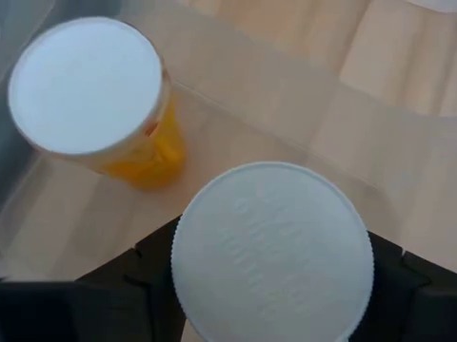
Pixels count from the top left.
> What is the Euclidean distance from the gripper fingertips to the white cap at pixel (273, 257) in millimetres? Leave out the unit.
37
